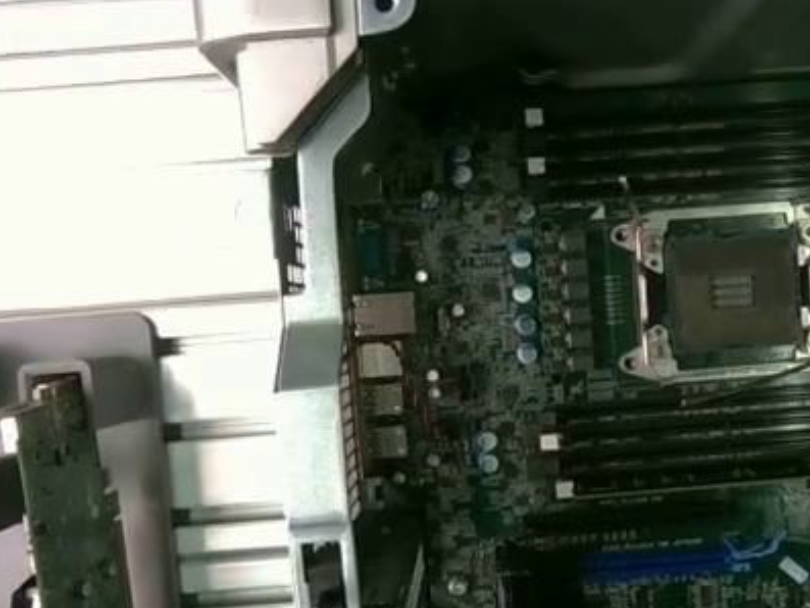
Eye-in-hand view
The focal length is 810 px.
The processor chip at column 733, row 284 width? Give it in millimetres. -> ~57 mm.
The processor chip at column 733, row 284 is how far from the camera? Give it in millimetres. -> ~351 mm.
